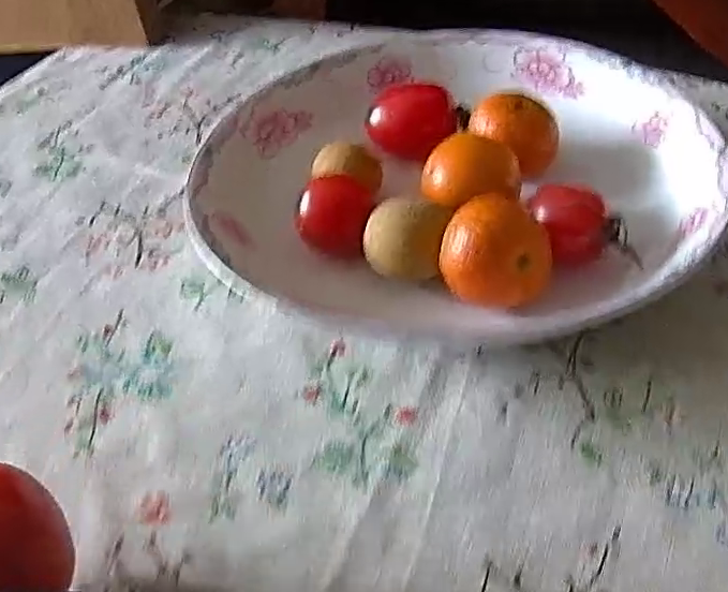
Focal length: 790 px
Input: What's the straight distance from the shallow white plate at (689, 237) over to the white tablecloth at (704, 507)? Answer in a sentence.
Output: The segment joining the shallow white plate at (689, 237) and the white tablecloth at (704, 507) has a length of 8.3 centimetres.
Input: Estimate depth: the white tablecloth at (704, 507). Answer in a sentence.
Output: The distance between the lens and the white tablecloth at (704, 507) is 18.9 centimetres.
Input: Find the depth of the shallow white plate at (689, 237). Answer in a sentence.
Output: Relative to the camera, the shallow white plate at (689, 237) sits at a depth of 22.9 centimetres.
